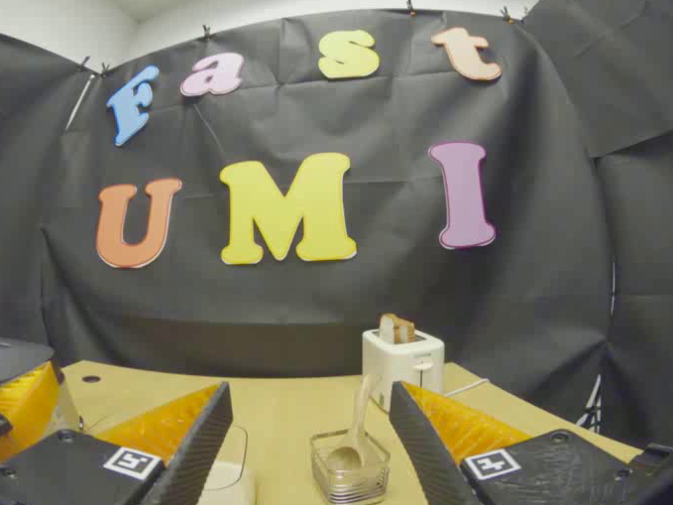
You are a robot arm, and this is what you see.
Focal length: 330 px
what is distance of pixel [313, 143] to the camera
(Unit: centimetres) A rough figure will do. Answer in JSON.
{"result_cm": 85}
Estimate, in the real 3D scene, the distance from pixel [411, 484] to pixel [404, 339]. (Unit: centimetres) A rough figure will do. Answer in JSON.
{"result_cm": 36}
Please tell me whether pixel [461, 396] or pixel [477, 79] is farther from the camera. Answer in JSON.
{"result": "pixel [477, 79]"}
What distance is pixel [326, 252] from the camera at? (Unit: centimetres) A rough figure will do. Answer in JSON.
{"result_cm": 82}
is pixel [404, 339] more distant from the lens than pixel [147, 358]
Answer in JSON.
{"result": false}
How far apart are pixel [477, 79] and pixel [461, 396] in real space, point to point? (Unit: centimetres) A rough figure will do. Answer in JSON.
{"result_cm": 99}
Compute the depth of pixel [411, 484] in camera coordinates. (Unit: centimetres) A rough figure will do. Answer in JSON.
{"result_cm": 33}
